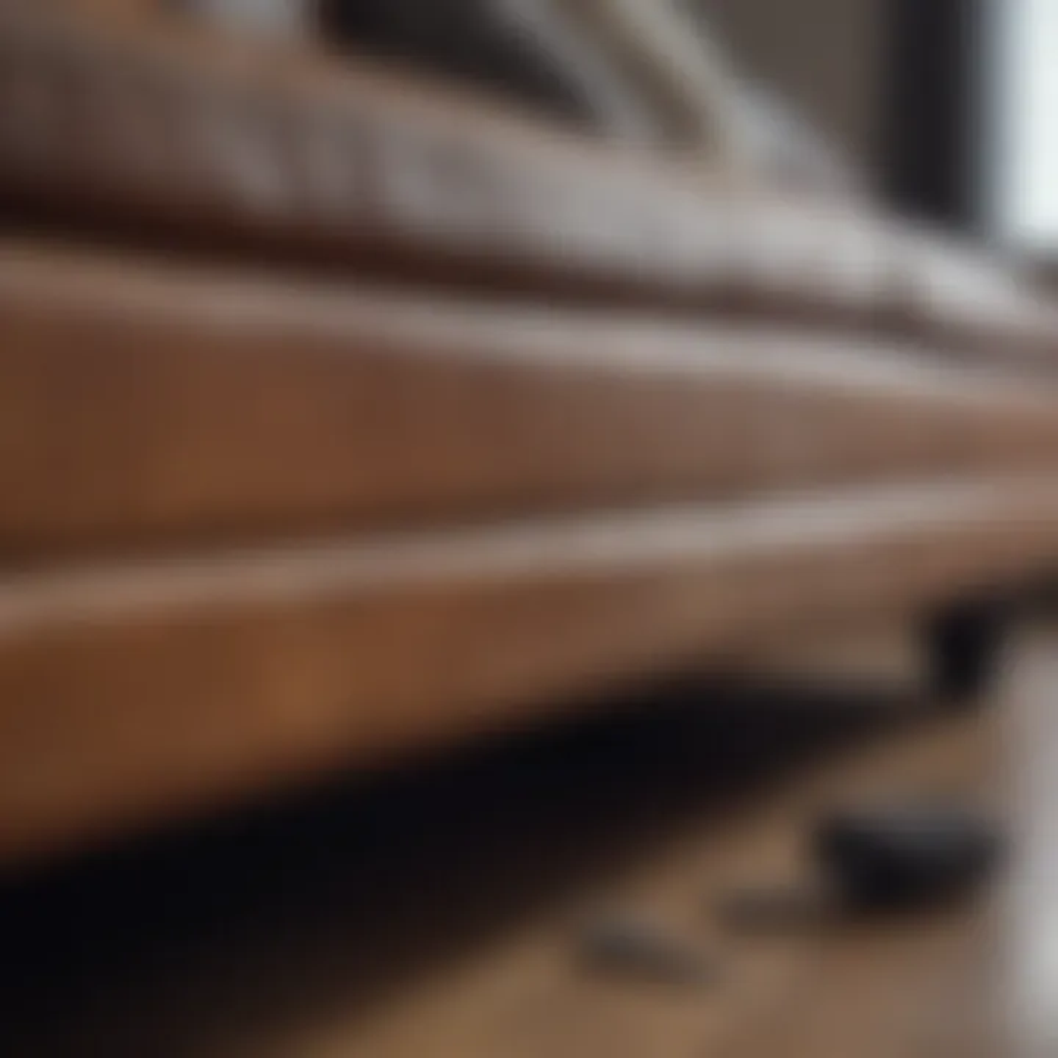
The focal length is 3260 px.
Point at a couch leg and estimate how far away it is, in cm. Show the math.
Position in the image: (966, 651)
Endpoints: (949, 706), (979, 601)
Apparent size = √((979 − 949)² + (706 − 601)²) = 109 px
Physical size ≈ 7.0 cm
Distance = focal length × physical size / apparent size = 3260 × 7.0 / 109 = 209.4 cm
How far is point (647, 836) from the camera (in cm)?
157.9
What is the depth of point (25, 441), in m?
1.126
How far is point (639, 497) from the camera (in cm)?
143.9
